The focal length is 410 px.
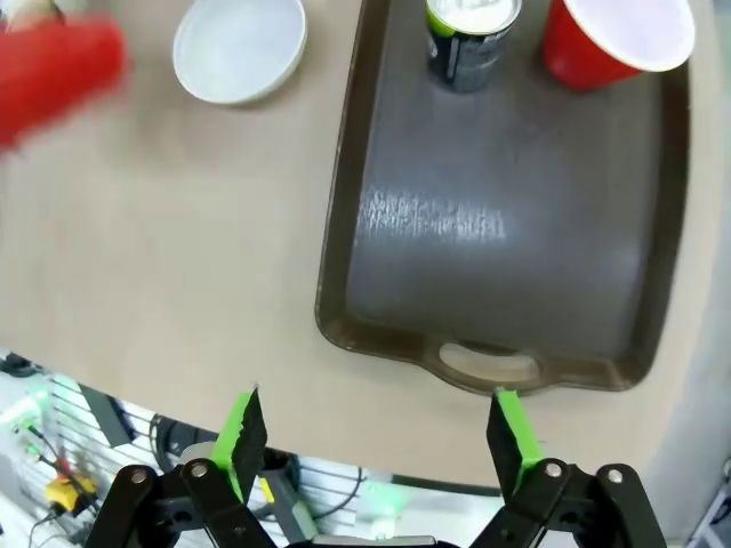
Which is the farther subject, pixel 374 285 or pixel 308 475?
pixel 308 475

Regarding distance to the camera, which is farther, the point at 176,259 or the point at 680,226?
the point at 176,259

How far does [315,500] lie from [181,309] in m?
0.364

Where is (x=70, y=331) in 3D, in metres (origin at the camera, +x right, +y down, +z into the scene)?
(-0.346, 0.056, 0.386)

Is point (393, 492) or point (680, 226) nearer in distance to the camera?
point (680, 226)

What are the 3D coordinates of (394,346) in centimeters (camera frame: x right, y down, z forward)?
(1.8, 5.0, 32.4)

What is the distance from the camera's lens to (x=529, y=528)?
7.1 centimetres

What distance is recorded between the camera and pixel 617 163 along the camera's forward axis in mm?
291

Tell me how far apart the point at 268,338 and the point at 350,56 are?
25.0cm

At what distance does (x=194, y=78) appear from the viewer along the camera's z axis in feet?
0.961

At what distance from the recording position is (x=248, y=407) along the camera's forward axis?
123 millimetres

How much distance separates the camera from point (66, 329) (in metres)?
0.387

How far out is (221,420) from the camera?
1.233ft

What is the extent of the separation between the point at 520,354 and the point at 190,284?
0.297 m

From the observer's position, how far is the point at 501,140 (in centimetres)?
30.1

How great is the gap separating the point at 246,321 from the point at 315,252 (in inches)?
3.52

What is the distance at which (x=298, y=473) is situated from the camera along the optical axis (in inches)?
21.42
